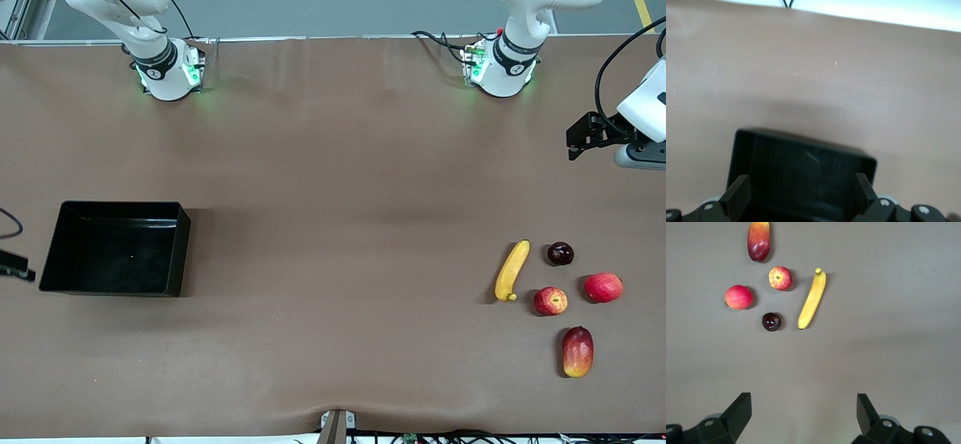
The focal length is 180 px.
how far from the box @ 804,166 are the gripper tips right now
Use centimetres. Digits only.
33.9
